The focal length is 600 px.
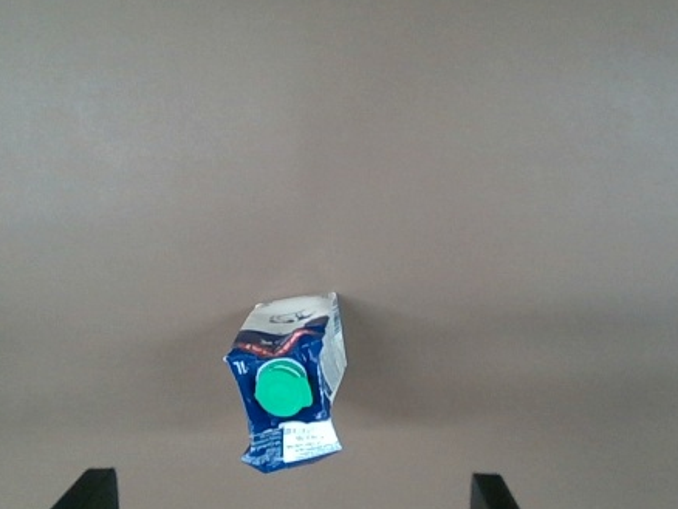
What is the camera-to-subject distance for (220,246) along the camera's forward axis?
1.781 feet

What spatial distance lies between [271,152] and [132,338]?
0.703 feet

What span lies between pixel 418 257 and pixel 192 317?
214 mm

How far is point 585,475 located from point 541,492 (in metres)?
0.04

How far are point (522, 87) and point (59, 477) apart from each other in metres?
0.56

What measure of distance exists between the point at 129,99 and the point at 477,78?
307 mm

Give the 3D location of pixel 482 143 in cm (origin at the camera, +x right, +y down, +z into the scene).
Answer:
(12.6, -9.8, 52.9)

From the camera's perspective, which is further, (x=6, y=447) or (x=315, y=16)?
(x=6, y=447)

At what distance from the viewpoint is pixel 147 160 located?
1.761 feet

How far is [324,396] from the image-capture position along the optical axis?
14.17 inches

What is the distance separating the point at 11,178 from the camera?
1.774ft

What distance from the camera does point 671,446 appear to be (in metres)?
0.55

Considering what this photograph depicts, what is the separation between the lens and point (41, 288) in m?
0.55

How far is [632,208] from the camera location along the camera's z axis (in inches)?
20.95

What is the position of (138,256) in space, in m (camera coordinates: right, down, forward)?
(-0.183, 0.002, 0.545)

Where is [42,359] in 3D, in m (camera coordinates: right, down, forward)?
(-0.278, 0.099, 0.556)

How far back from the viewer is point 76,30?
0.53 m

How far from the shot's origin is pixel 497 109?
0.53 meters

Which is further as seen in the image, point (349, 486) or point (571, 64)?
point (349, 486)

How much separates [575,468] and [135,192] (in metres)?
0.48
